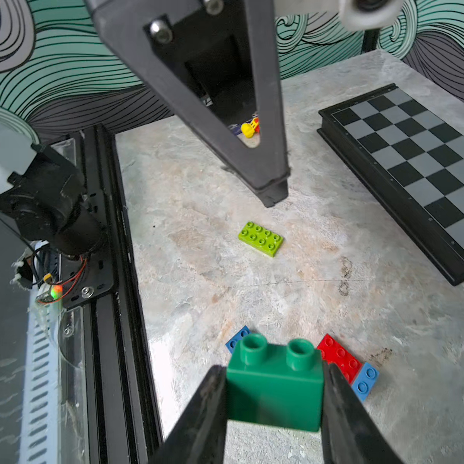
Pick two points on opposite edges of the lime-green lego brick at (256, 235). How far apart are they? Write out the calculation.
Physical size ≈ 6.2 cm
Edges: (243, 228), (278, 248)
Size in the image = √((278 - 243)² + (248 - 228)²) = 40 px
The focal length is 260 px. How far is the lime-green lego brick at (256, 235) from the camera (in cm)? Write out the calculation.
Distance from the camera = focal length × physical size / size in the image = 260 × 6.2 / 40 = 40.3 cm
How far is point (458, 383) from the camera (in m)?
0.284
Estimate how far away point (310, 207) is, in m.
0.419
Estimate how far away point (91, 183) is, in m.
0.495
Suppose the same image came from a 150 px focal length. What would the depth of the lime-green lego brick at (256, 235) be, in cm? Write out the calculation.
Distance from the camera = focal length × physical size / size in the image = 150 × 6.2 / 40 = 23.2 cm
